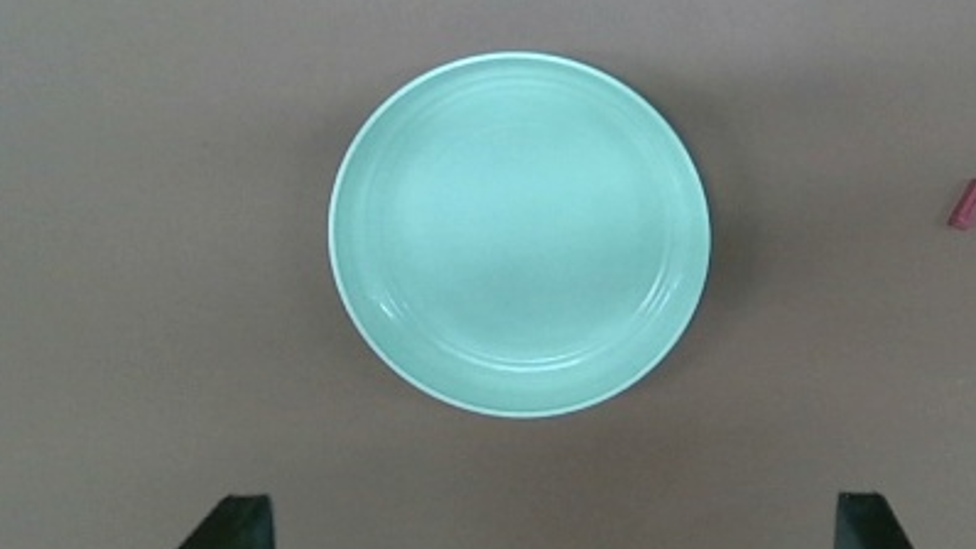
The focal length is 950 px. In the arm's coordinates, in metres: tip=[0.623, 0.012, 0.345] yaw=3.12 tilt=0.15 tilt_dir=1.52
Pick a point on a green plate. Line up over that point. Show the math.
Green plate: pixel (518, 238)
Spot straight below the gripper: (600, 120)
Offset right in the picture ≈ -0.046 m
Offset up in the picture ≈ -0.064 m
Picture right, in the arm's axes = (cos(yaw), sin(yaw)) = (cos(3.12), sin(3.12)) = (-1.000, 0.022)
Picture up, in the arm's axes = (-sin(yaw), cos(yaw)) = (-0.022, -1.000)
Move = offset right × picture right + offset up × picture up = -0.046 × (-1.000, 0.022) + (-0.064) × (-0.022, -1.000) = (0.047, 0.063) m
Target = tip + move = (0.623, 0.012) + (0.047, 0.063) = (0.670, 0.075) m
Distance to move = √(0.047² + 0.063²) = 0.079 m
Lined up to begin with (within 0.02 m)? 0.079 ≥ 0.02, so no
